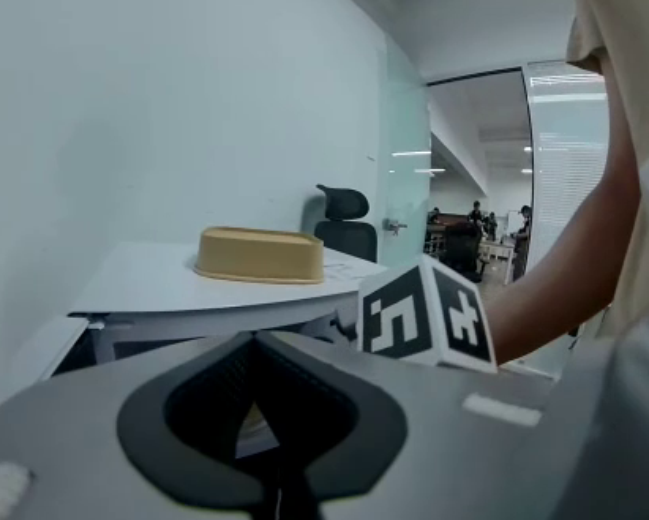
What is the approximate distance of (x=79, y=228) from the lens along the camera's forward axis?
0.45m

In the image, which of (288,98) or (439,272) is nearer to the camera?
(439,272)

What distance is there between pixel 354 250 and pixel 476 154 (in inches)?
176.40

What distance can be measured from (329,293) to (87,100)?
0.81 metres

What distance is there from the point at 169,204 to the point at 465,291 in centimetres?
79.1

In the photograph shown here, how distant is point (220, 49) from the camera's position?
24.13 inches

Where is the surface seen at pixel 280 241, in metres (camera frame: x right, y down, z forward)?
(-0.050, -0.021, 0.267)

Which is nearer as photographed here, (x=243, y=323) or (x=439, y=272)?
(x=439, y=272)

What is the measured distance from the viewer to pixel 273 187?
3.102ft

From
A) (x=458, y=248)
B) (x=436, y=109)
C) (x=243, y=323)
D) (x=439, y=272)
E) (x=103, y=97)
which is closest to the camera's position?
(x=439, y=272)

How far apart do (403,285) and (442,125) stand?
349.6 cm

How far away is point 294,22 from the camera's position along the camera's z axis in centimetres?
80.8

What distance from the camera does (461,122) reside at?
3340 millimetres

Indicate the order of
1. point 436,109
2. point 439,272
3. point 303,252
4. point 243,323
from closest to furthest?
point 439,272
point 243,323
point 303,252
point 436,109

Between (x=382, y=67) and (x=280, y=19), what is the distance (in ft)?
3.00

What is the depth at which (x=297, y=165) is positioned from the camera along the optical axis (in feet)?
3.33

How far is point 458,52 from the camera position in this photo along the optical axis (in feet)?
5.26

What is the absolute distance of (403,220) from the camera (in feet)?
5.88

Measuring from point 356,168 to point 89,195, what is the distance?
1287 mm

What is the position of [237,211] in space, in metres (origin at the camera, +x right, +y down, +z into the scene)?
(-0.325, -0.183, 0.845)

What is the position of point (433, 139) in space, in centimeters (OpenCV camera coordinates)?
(144.3, -144.5, 278.4)

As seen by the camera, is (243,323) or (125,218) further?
(125,218)

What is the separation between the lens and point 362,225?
1.23m
